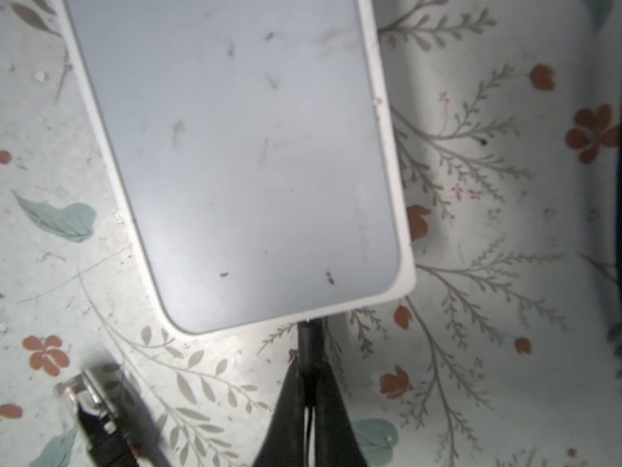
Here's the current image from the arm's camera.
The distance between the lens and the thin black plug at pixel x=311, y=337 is 8.2cm.
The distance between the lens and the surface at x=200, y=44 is 6.3cm.
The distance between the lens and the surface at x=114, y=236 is 9.0cm.
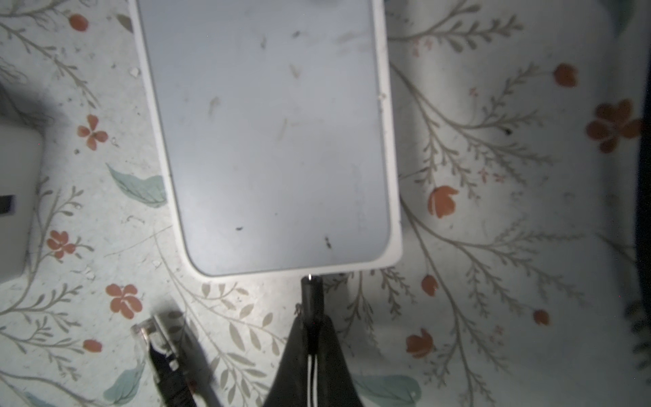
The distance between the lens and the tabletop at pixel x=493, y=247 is 8.7cm.
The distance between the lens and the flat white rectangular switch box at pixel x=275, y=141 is 7.2cm.
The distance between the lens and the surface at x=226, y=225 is 7.5cm.
